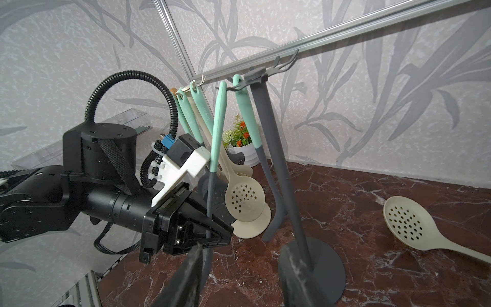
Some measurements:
Query: what is distance of the skimmer seen at x=217, y=133 to the camera
Use millimetres. No need to be exact.
Result: 216
Query: L/R offset to the skimmer seen at x=217, y=133 from the tips, in millimetres? No need to be exact. Count left as positive.
Result: +30
Query: What's the lateral misalignment of the rack seen at x=326, y=265 relative to the jaws, in millimetres? No need to be exact. Positive means left.
Result: -190
Query: If the hand keeps moving straight where it points, how far until the fingertips are level with the rack seen at x=326, y=265, in millimetres? No need to be exact.
Result: 178
